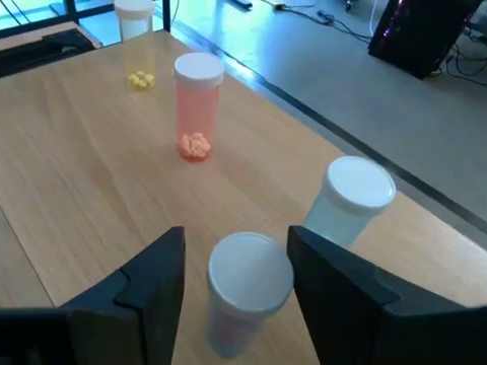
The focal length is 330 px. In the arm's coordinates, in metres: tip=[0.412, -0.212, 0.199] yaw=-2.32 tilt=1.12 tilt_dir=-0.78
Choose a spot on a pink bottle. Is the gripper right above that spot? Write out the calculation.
Pink bottle: at (250, 289)
Where the gripper would land: (242, 238)
Error right in the picture ~ 0.000 m
Error up in the picture ~ -0.021 m
Picture right, in the arm's axes = (cos(yaw), sin(yaw)) = (cos(-2.32), sin(-2.32)) = (-0.681, -0.732)
Picture up, in the arm's axes = (-sin(yaw), cos(yaw)) = (0.732, -0.681)
Move = error right * picture right + error up * picture up = 0.000 * (-0.681, -0.732) + (-0.021) * (0.732, -0.681) = (-0.015, 0.014) m
Goal = tip + move = (0.412, -0.212) + (-0.015, 0.014) = (0.397, -0.198) m
Length of the move = sqrt((-0.015)**2 + 0.014**2) = 0.021 m
Lined up (within 0.02 m)? 0.021 >= 0.02, so no
